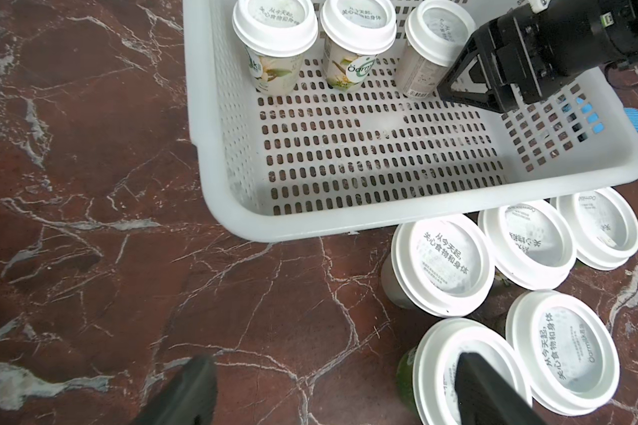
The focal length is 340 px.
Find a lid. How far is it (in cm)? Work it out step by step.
Position in the image: (274, 15)
Edge pixels: (232, 18), (316, 18)
Size in the image = 316 − 232 = 84 px
True size ≈ 6.9 cm
Distance from the camera = focal length × true size / size in the image = 340 × 6.9 / 84 = 27.9 cm
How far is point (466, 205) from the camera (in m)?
0.22
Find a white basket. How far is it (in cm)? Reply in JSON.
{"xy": [317, 161], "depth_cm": 32.2}
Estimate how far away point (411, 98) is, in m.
0.38
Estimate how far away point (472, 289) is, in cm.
22.7
